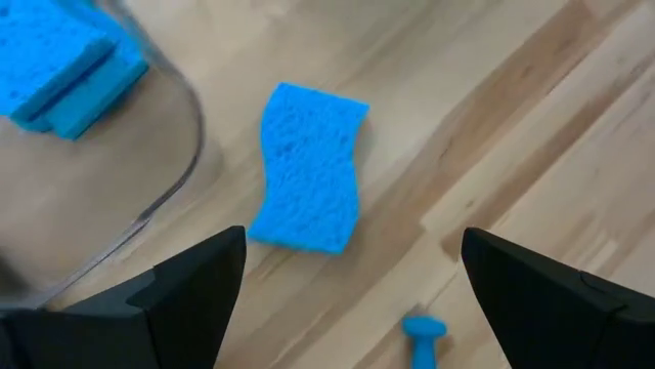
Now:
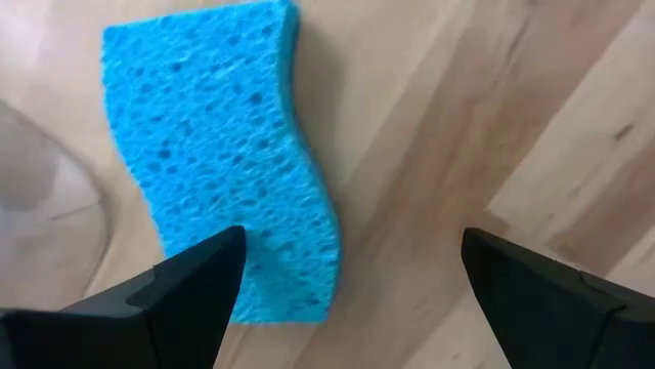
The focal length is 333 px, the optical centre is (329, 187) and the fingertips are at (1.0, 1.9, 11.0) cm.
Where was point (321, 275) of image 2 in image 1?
[347, 228]
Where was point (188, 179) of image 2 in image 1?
[296, 164]
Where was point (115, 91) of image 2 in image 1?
[272, 112]
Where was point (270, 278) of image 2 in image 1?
[321, 224]
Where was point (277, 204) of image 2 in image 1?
[337, 188]
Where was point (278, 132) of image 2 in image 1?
[348, 158]
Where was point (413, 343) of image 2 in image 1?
[372, 281]
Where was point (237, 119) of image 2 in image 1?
[332, 145]
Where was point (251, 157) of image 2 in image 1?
[332, 164]
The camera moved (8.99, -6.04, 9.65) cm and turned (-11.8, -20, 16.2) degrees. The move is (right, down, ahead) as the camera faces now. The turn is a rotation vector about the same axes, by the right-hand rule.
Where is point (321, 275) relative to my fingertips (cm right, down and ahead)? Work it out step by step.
In image 1: (347, 228)
Lens distortion: small
Without the rotation = (347, 228) rotated by (11.8, 20, -16.2) degrees = (472, 135)
Parallax in x = 472 − 321 = 151 px
Pixels from centre = 472 − 329 = 143 px
Depth = (focal length × move right − pixels from centre × move ahead) ÷ parallax = (333 × 8.99 − 143 × 9.65) ÷ 151 = (2993.67 − 1379.95) ÷ 151 = 1613.72 ÷ 151 = 10.7 cm
Right of the camera = (x − centre x) × depth ÷ focal length = (321 − 329) × 10.7 ÷ 333 = -0.3 cm
Down from the camera = (y − centre y) × depth ÷ focal length = (275 − 187) × 10.7 ÷ 333 = 2.8 cm
Offset = (right, down, depth) − fingertips = (-0.3, 2.8, 10.7) − (1.0, 1.9, 11.0) = (-1.3, 0.9, -0.3) cm
Between the fingers? yes
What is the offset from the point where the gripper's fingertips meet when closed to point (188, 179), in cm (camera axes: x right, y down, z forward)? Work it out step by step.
In image 1: (296, 164)
Lens distortion: small
Without the rotation = (296, 164) rotated by (11.8, 20, -16.2) degrees = (398, 86)
Parallax in x = 398 − 188 = 210 px
Pixels from centre = 398 − 329 = 69 px
Depth = (focal length × move right − pixels from centre × move ahead) ÷ parallax = (333 × 8.99 − 69 × 9.65) ÷ 210 = (2993.67 − 665.85) ÷ 210 = 2327.82 ÷ 210 = 11.1 cm
Right of the camera = (x − centre x) × depth ÷ focal length = (188 − 329) × 11.1 ÷ 333 = -4.7 cm
Down from the camera = (y − centre y) × depth ÷ focal length = (179 − 187) × 11.1 ÷ 333 = -0.3 cm
Offset = (right, down, depth) − fingertips = (-4.7, -0.3, 11.1) − (1.0, 1.9, 11.0) = (-5.7, -2.2, 0.1) cm
Between the fingers? no
